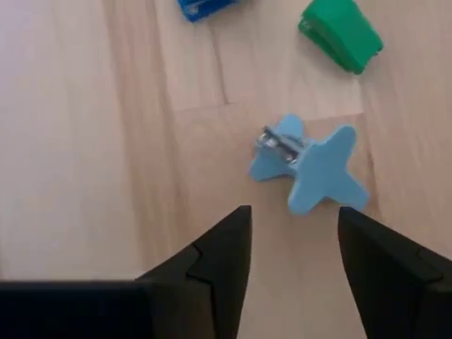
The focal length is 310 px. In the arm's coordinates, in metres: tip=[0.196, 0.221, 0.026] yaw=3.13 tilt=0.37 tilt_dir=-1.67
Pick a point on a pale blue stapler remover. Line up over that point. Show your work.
Pale blue stapler remover: at (303, 158)
Going straight down, the gripper lands at: (297, 218)
Error right in the image ≈ 0.000 m
Error up in the image ≈ 0.022 m
Image right, in the arm's axes = (cos(yaw), sin(yaw)) = (cos(3.13), sin(3.13)) = (-1.000, 0.012)
Image up, in the arm's axes = (-sin(yaw), cos(yaw)) = (-0.012, -1.000)
Move = error right × image right + error up × image up = 0.000 × (-1.000, 0.012) + 0.022 × (-0.012, -1.000) = (0.000, -0.022) m
Target = tip + move = (0.196, 0.221) + (0.000, -0.022) = (0.196, 0.199) m
Distance to move = √(0.000² + (-0.022)²) = 0.022 m
Lined up before the move (within 0.02 m)? 0.022 ≥ 0.02, so no
